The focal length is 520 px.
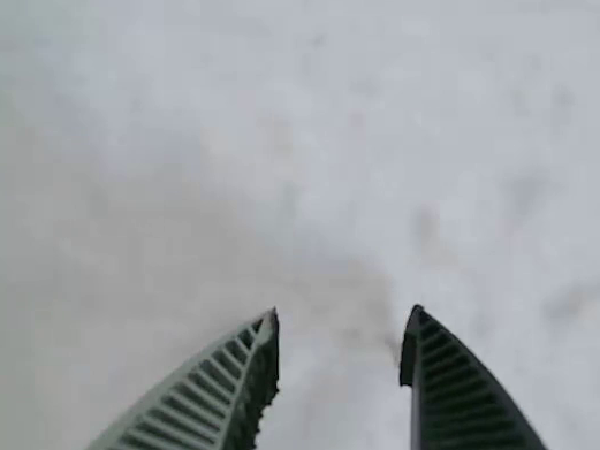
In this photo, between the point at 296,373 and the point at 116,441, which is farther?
the point at 296,373

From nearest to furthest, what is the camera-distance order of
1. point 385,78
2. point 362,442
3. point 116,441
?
1. point 116,441
2. point 385,78
3. point 362,442

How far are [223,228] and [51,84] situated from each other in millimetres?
54

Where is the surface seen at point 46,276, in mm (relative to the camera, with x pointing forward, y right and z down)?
(141, -68, 14)

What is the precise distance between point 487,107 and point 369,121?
0.027m

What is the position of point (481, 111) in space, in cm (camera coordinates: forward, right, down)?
(12.1, 4.2, -2.6)

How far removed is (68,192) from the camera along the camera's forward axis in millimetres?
135

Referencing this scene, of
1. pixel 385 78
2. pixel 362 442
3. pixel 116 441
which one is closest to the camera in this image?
pixel 116 441

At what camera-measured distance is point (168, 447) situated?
0.085 metres

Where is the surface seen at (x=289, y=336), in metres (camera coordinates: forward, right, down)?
(0.138, -0.003, 0.030)

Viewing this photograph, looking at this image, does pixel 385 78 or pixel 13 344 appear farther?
pixel 13 344

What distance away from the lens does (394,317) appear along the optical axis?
0.440 ft

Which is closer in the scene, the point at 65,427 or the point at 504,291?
the point at 504,291

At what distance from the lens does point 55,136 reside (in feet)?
0.434

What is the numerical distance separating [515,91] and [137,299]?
0.108 metres

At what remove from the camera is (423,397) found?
95mm

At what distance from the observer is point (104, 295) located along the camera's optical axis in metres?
0.141

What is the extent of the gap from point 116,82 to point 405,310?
91mm

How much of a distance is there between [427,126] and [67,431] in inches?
5.19

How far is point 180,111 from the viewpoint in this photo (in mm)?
128

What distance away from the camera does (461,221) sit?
4.99 inches

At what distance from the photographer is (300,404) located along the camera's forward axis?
14.3 centimetres
